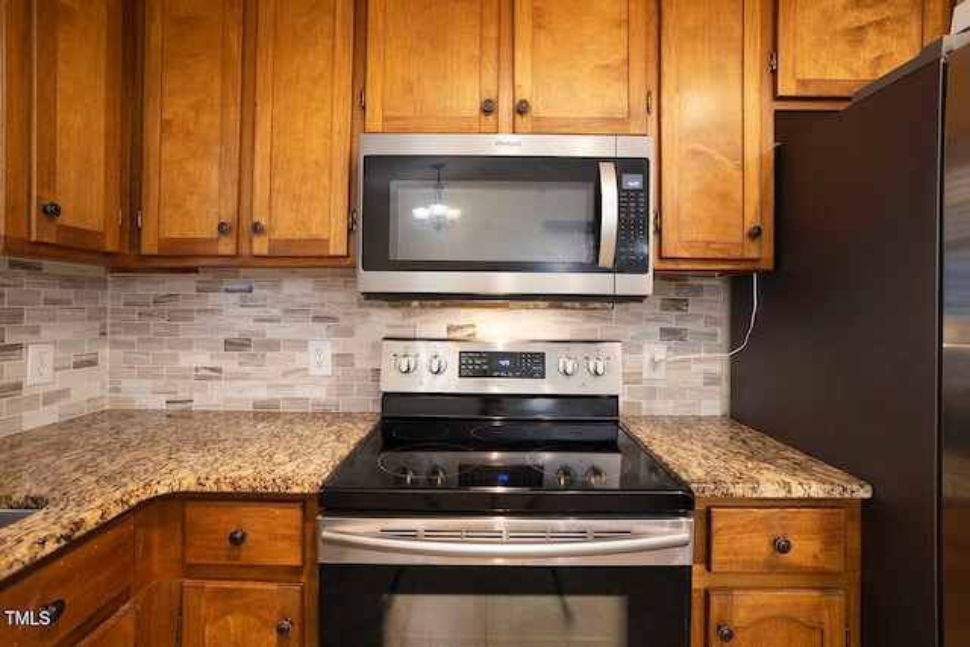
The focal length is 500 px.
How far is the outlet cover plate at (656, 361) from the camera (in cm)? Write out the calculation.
Edges: (655, 343), (654, 379)
Actual size ≈ 12.7 cm
Apparent size = √((655 − 654)² + (379 − 343)²) = 36 px
Depth = focal length × actual size / apparent size = 500 × 12.7 / 36 = 176.4 cm
